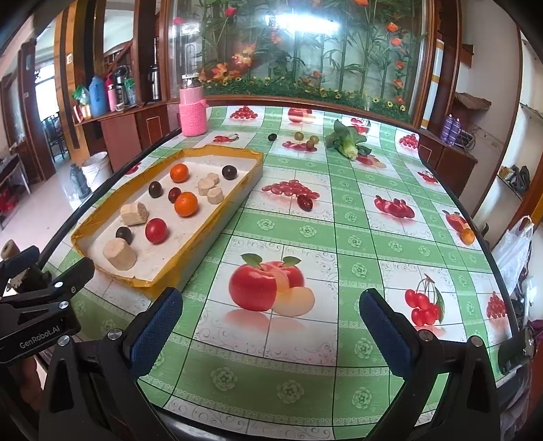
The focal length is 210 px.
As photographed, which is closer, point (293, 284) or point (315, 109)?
point (293, 284)

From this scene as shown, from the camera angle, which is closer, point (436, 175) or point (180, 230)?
point (180, 230)

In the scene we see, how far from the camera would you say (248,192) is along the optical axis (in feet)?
1.089

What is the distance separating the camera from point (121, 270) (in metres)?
0.206

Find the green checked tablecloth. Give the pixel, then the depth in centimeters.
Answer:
(305, 370), 15.2 centimeters

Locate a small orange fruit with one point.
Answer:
[467, 235]

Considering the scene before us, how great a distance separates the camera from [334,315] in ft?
0.639

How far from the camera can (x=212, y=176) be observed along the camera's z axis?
0.352 m

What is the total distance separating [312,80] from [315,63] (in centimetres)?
12.7

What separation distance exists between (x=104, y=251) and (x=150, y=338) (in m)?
0.199

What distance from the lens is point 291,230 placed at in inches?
11.28

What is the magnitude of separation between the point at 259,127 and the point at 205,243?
1.672 ft

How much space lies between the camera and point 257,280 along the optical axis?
0.222m

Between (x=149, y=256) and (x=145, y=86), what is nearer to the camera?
(x=149, y=256)

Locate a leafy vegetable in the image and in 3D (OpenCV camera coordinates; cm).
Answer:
(347, 142), at (18.7, -19.4, 47.9)

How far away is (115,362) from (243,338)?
0.146m

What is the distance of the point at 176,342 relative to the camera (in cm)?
16.1

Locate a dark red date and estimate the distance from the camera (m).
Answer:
[304, 202], 0.318 m

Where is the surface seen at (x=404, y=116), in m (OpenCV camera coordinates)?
(0.934, -0.742, 1.157)

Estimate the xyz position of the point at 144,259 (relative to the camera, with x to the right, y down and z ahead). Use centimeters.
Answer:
(-15.5, 4.7, 22.5)

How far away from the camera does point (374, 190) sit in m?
0.386
